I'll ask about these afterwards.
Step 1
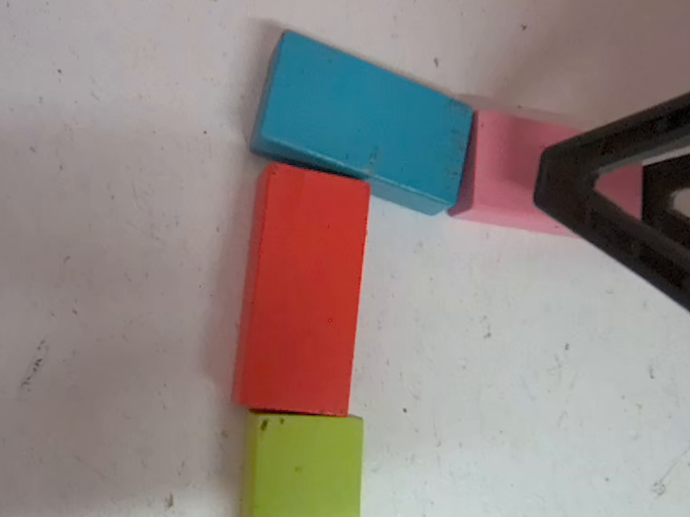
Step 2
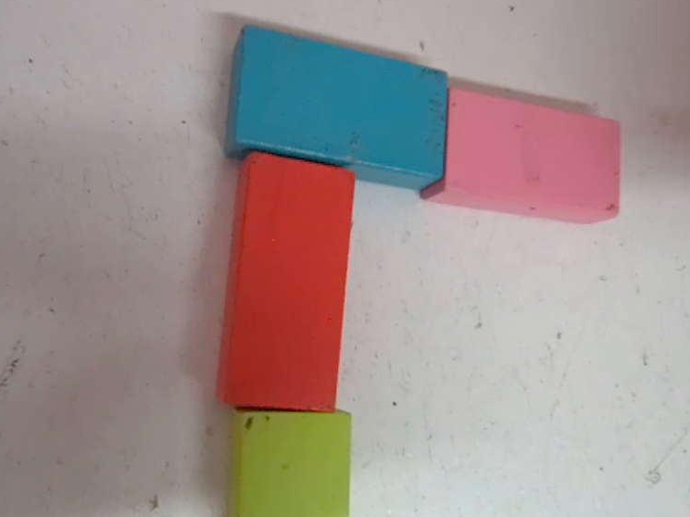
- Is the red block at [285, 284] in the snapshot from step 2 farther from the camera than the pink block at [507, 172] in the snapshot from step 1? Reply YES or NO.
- NO
